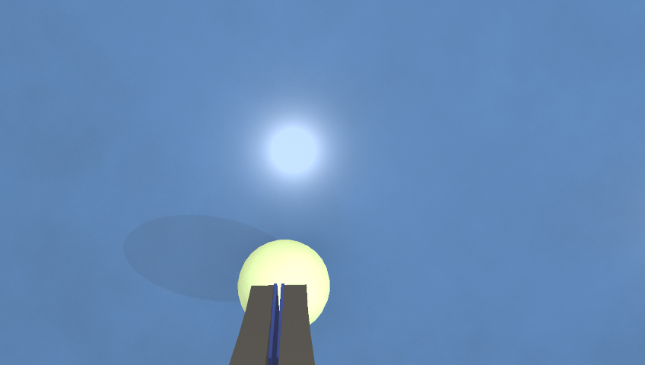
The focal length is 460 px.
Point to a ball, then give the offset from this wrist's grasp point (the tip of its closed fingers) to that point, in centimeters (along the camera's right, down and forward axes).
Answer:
(287, 270), offset (-0.2, 0.1, 6.0)

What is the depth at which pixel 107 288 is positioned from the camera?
235mm

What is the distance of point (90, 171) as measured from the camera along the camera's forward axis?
0.742 ft

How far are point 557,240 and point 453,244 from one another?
0.056 m

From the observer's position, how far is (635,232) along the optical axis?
0.247m

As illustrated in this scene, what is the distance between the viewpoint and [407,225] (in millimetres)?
239

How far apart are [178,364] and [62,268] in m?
0.076

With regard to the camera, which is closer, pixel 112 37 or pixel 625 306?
pixel 112 37

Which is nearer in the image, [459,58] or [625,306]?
[459,58]

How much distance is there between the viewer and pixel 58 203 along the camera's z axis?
22.8 centimetres

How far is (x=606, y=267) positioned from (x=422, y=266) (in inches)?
3.94

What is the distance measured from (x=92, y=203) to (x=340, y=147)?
0.125 m

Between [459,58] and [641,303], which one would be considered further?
[641,303]

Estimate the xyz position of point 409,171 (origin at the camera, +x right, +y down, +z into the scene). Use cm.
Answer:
(4.4, -0.6, 23.5)

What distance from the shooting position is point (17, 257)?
0.230 metres

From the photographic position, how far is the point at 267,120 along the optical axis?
228 mm

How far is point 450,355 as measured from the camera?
0.822 ft

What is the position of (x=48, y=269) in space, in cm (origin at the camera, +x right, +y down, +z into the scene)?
(-13.7, 4.3, 23.2)
